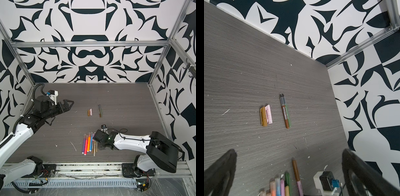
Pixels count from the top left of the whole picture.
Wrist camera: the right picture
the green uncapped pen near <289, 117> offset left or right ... Right: 0.010 m
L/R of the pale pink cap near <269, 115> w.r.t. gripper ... Left
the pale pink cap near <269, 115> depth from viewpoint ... 0.359 m
